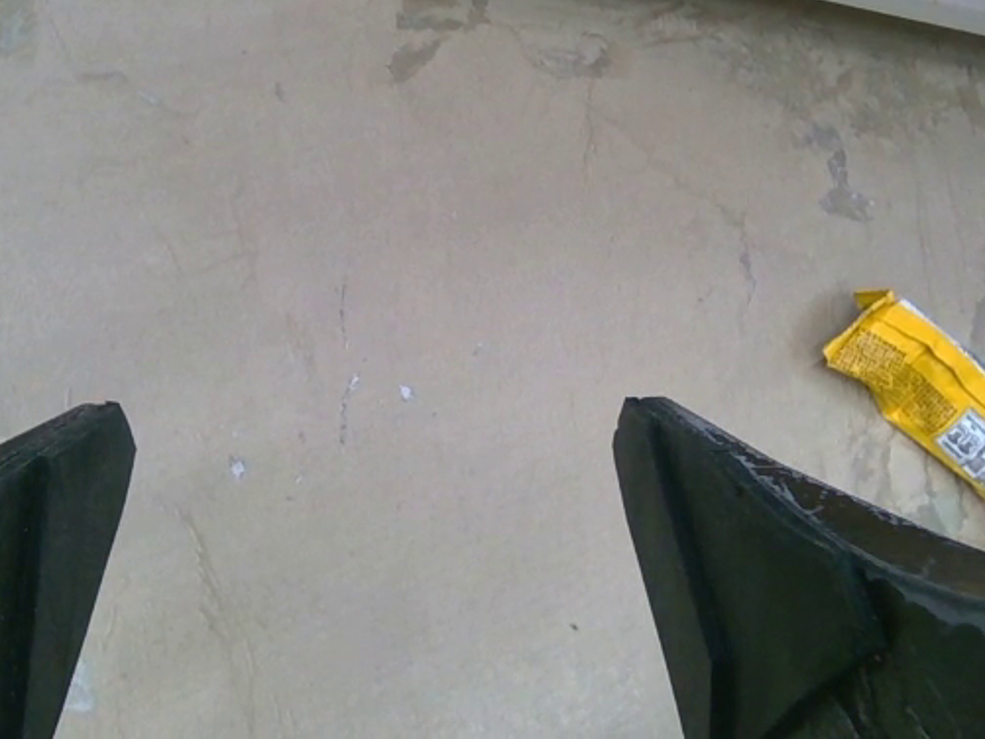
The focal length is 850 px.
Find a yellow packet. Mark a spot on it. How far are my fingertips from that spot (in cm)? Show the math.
Where the fingertips would meet: pixel (375, 418), depth ≈ 14.8 cm
Yellow packet: pixel (948, 403), depth ≈ 39.4 cm
Forward = object depth − fingertip depth = 39.4 − 14.8 = 24.6 cm
Right of the fingertips ≈ 25.7 cm
Down from the fingertips ≈ 3.6 cm
Total distance = √(forward² + right² + down²) = √(24.6² + 25.7² + 3.6²) = 35.8 cm
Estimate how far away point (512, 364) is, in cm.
35.2
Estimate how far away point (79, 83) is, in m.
0.330
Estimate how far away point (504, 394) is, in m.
0.346
